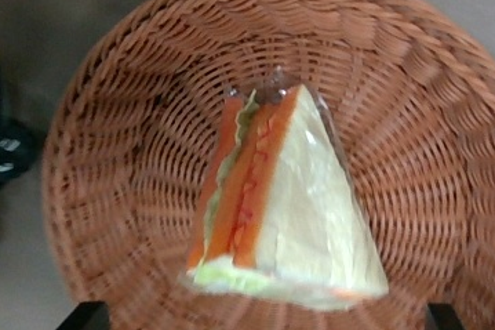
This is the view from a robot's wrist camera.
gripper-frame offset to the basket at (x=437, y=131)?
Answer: 0.088 meters to the right / 0.031 meters up / 0.160 meters forward
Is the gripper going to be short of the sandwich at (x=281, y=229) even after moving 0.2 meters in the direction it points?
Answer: no
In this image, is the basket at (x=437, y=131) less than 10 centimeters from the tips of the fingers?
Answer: no
